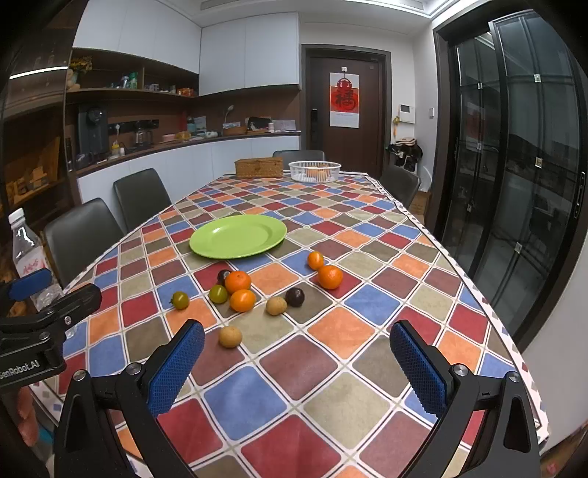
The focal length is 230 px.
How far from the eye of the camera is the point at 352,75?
1921 millimetres

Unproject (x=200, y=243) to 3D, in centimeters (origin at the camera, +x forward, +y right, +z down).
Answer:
(46.4, -21.0, -2.0)

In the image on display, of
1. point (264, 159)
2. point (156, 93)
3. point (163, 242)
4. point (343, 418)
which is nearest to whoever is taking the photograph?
point (343, 418)

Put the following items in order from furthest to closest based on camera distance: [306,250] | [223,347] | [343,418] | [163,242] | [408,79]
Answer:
[408,79] → [163,242] → [306,250] → [223,347] → [343,418]

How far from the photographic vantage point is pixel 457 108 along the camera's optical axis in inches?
50.12

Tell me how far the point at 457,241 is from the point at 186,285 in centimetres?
199.3

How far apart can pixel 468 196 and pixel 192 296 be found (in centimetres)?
194.1

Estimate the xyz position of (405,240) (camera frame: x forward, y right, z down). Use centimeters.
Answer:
(50.5, 26.3, -3.2)

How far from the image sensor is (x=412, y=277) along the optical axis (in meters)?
0.376

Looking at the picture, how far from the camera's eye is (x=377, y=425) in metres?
0.164

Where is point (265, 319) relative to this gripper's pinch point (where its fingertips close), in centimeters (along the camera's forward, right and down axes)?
(16.9, -4.4, 5.3)

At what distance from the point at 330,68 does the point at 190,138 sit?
1733mm

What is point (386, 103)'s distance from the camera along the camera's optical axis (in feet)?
6.341

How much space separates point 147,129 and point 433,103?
102.06 inches

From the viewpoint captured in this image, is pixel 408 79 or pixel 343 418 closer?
pixel 343 418

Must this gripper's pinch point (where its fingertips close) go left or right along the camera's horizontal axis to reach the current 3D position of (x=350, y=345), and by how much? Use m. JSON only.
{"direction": "right", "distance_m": 0.065}

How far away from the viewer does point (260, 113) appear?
2.068 metres

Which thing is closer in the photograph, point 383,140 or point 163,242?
point 163,242

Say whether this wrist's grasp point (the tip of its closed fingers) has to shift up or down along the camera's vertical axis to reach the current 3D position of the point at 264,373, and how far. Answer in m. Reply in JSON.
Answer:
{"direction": "down", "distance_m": 0.096}

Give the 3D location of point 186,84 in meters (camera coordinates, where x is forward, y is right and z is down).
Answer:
(1.718, -1.192, -1.812)

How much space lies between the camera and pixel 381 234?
532 mm

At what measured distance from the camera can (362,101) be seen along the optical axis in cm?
207.6

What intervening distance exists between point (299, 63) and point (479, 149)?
1.733 meters

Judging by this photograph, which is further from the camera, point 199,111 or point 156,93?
point 199,111

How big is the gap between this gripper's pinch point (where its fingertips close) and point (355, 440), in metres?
0.150

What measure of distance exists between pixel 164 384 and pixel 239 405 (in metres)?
0.164

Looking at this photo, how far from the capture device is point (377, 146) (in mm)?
2322
